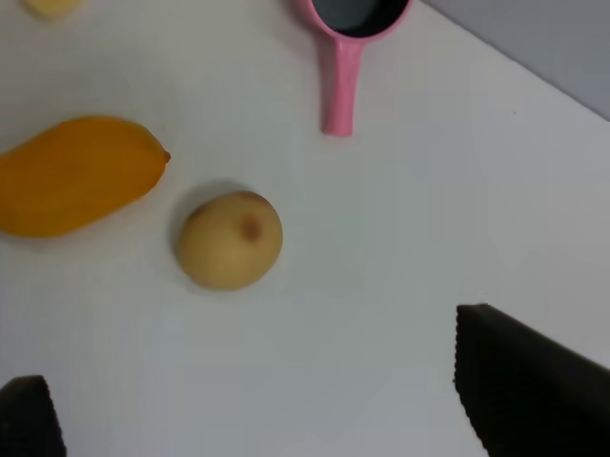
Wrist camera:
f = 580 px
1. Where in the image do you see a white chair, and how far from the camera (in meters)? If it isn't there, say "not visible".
not visible
